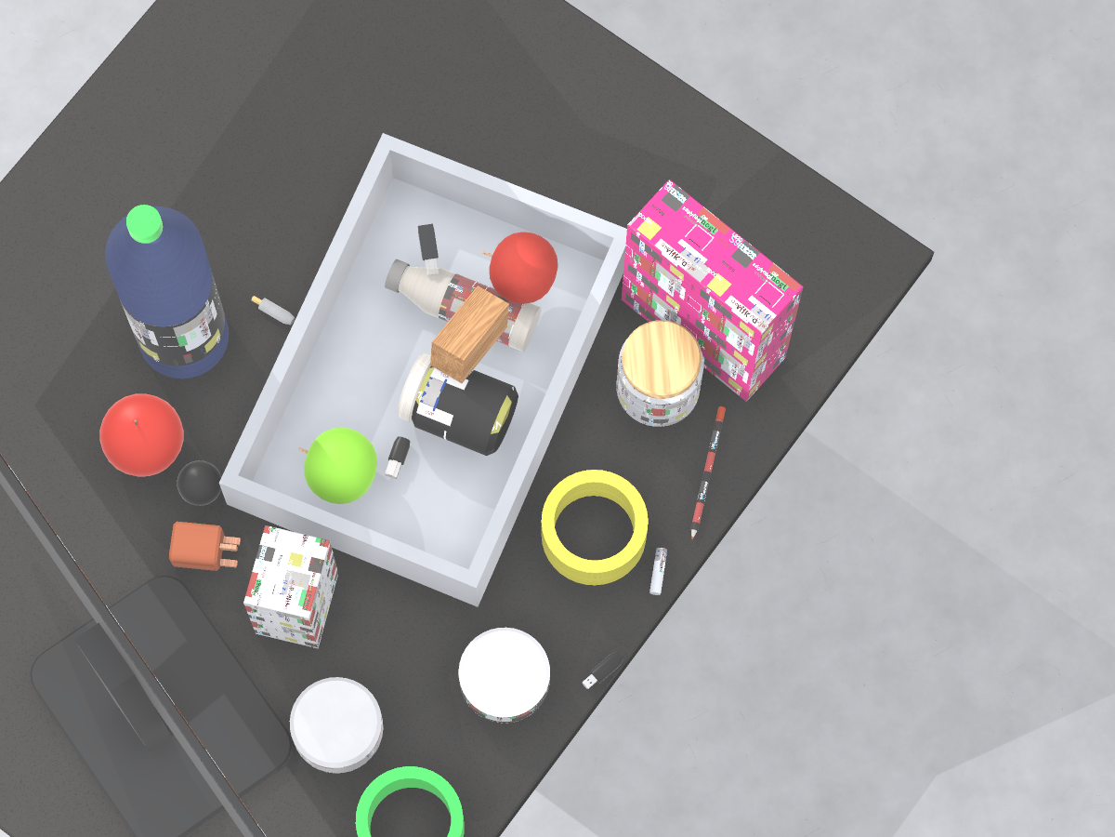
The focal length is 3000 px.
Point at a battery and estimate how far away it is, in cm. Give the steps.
Position in the image: (658, 571)
Edges: (654, 594), (662, 547)
Size in pixels = √((662 − 654)² + (594 − 547)²) = 48 px
Actual size ≈ 4.5 cm
Distance from the camera = focal length × actual size ÷ size in pixels = 3000 × 4.5 ÷ 48 = 281.2 cm
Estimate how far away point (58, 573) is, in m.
2.84
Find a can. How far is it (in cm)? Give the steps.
Position in the image: (504, 675)
Edges: (504, 628), (504, 722)
Size in pixels = 722 − 628 = 94 px
Actual size ≈ 8.7 cm
Distance from the camera = focal length × actual size ÷ size in pixels = 3000 × 8.7 ÷ 94 = 277.7 cm
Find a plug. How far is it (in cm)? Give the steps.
Position in the image: (603, 670)
Edges: (584, 686), (620, 655)
Size in pixels = √((620 − 584)² + (686 − 655)²) = 48 px
Actual size ≈ 4.4 cm
Distance from the camera = focal length × actual size ÷ size in pixels = 3000 × 4.4 ÷ 48 = 275.0 cm
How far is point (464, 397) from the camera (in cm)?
281.8
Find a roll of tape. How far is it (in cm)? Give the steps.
Position in the image: (600, 488)
Edges: (595, 470), (595, 584)
Size in pixels = 584 − 470 = 114 px
Actual size ≈ 10.7 cm
Distance from the camera = focal length × actual size ÷ size in pixels = 3000 × 10.7 ÷ 114 = 281.6 cm
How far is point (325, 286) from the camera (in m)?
2.85
